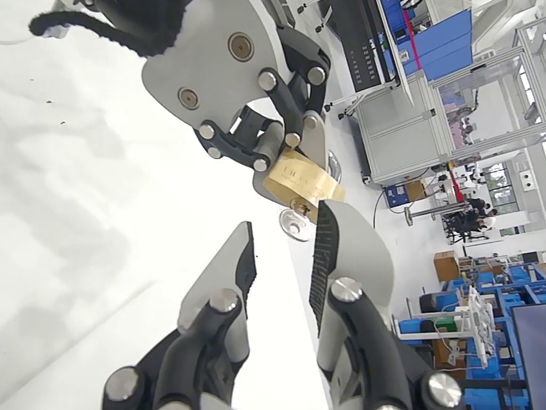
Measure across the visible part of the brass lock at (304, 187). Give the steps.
Real span ≈ 2.8 cm
Opposite edges: (291, 208), (319, 166)
Span in pixels = √((319 - 291)² + (208 - 166)²) = 50 px
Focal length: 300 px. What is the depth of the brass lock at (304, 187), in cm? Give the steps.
Depth = focal length × real span / span in pixels = 300 × 2.8 / 50 = 16.8 cm
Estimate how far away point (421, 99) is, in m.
2.942
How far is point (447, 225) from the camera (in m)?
6.983
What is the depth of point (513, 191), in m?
6.112
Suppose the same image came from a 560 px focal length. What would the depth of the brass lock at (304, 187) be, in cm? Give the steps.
Depth = focal length × real span / span in pixels = 560 × 2.8 / 50 = 31.4 cm
